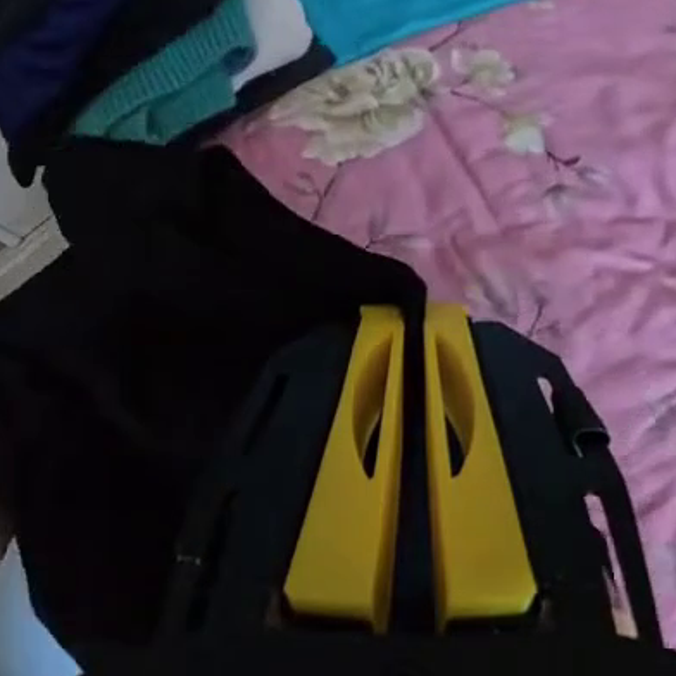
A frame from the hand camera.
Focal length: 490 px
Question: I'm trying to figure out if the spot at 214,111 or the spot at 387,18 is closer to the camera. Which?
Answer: spot at 214,111

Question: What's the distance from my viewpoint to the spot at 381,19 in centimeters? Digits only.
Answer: 55.5

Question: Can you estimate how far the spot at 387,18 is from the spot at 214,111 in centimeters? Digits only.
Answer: 27.7

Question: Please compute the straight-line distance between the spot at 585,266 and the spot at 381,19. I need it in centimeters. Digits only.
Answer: 42.8

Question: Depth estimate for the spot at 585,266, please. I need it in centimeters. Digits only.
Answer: 38.6

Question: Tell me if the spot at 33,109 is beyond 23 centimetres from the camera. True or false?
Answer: True.

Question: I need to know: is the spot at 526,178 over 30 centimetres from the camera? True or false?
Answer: True.

